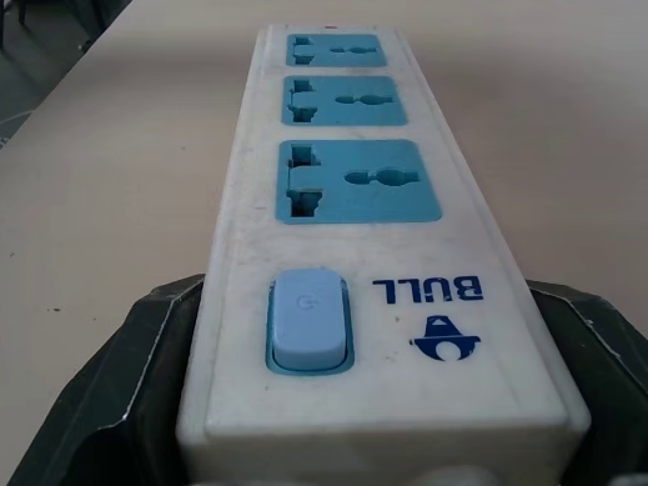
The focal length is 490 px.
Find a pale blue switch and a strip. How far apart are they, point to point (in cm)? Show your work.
Pale blue switch: at (307, 316), depth ~ 6.9 cm
Strip: at (358, 233), depth ~ 8.7 cm
Difference across the image ~ 1.5 cm
Depth difference = 8.7 - 6.9 = 1.8 cm
Distance = sqrt(difference across the image**2 + depth difference**2) = sqrt(1.5**2 + 1.8**2) = 2.3 cm
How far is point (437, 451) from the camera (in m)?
0.063
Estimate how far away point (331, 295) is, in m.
0.072
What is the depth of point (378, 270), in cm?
7.9
